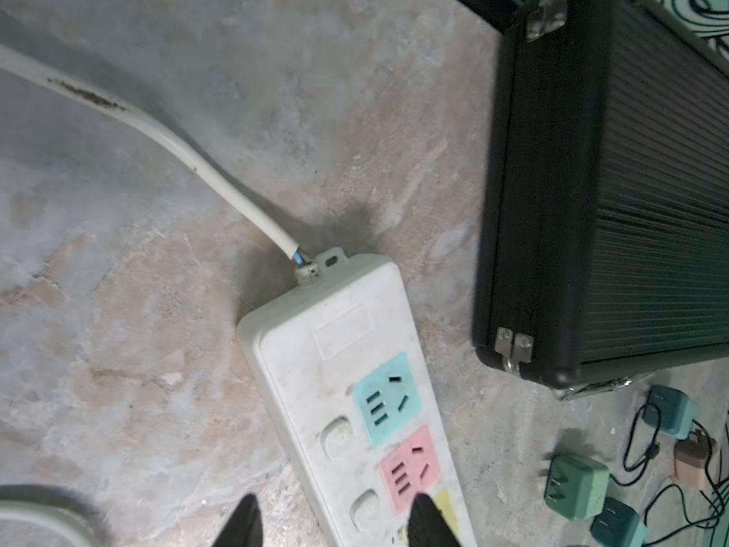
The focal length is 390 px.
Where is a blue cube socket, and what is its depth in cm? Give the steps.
Position in the image: (386, 399)
Endpoints: (361, 418), (414, 382)
Apparent size = sqrt((414 - 361)**2 + (418 - 382)**2) = 64 px
Actual size ~ 3.3 cm
Depth = focal length * actual size / apparent size = 390 * 3.3 / 64 = 20.1 cm
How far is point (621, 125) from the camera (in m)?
0.212
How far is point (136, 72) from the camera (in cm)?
15.5
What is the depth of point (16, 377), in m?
0.144
